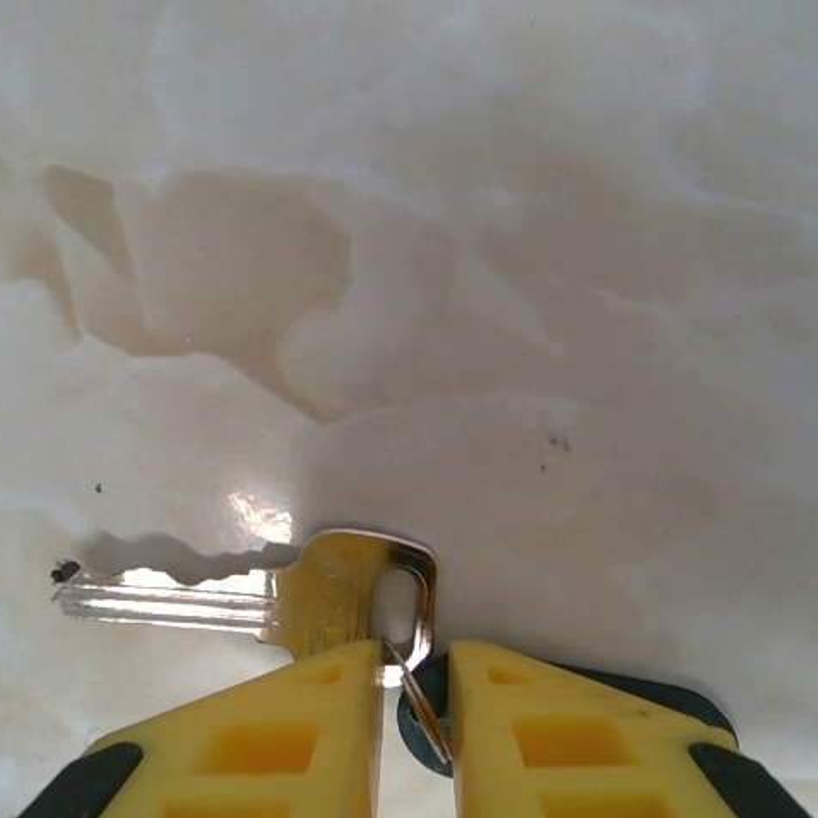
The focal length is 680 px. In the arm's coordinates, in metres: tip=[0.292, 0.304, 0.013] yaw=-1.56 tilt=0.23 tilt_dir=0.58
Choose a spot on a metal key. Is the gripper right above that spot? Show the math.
Metal key: pixel (312, 606)
Going straight down, the gripper lands at: (420, 657)
Offset right in the picture ≈ -0.016 m
Offset up in the picture ≈ 0.007 m
Picture right, in the arm's axes = (cos(yaw), sin(yaw)) = (cos(-1.56), sin(-1.56)) = (0.011, -1.000)
Picture up, in the arm's axes = (-sin(yaw), cos(yaw)) = (1.000, 0.011)
Move = offset right × picture right + offset up × picture up = -0.016 × (0.011, -1.000) + 0.007 × (1.000, 0.011) = (0.007, 0.016) m
Target = tip + move = (0.292, 0.304) + (0.007, 0.016) = (0.299, 0.320) m
Distance to move = √(0.007² + 0.016²) = 0.017 m
Lined up (within 0.02 m)? 0.017 < 0.02, so yes
